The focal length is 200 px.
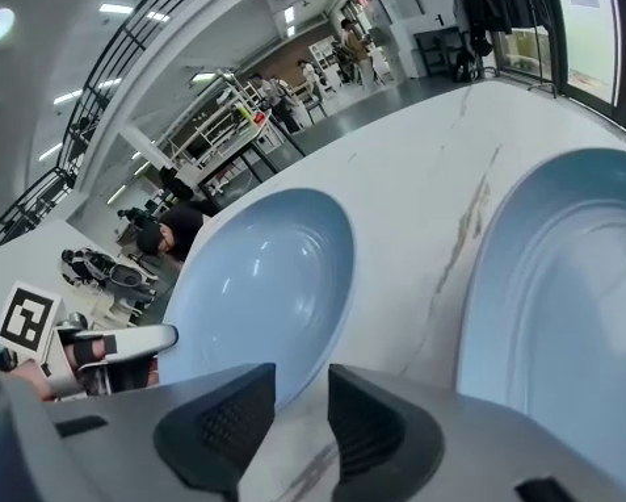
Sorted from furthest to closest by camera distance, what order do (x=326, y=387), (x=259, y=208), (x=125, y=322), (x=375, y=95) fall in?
(x=375, y=95), (x=125, y=322), (x=259, y=208), (x=326, y=387)

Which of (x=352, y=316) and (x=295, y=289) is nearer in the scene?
(x=352, y=316)

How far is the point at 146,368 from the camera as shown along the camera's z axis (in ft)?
0.494

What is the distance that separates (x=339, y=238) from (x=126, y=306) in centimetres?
381.7

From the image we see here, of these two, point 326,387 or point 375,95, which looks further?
point 375,95

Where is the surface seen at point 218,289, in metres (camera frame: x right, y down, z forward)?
(-0.121, 0.048, 0.235)

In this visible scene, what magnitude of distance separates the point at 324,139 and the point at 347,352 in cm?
294.1

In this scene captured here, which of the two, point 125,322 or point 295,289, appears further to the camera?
point 125,322

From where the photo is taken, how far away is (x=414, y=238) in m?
0.149

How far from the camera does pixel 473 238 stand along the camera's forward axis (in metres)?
0.123

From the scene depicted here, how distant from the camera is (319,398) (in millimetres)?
109

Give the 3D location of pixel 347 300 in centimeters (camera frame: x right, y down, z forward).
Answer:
(1.9, 2.7, 10.6)

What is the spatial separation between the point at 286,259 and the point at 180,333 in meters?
0.158

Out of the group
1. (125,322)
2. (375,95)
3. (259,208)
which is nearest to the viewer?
(259,208)

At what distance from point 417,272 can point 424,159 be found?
143mm

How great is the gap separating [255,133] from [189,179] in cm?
291.0

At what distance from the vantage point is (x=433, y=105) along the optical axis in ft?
0.856

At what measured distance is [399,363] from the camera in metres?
0.102

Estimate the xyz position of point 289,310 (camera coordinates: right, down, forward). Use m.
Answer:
(-0.021, 0.053, 0.170)

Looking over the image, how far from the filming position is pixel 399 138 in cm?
24.5

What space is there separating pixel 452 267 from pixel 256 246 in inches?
8.24

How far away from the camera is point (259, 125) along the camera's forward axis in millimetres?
1300

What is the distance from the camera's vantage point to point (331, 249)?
0.173 metres
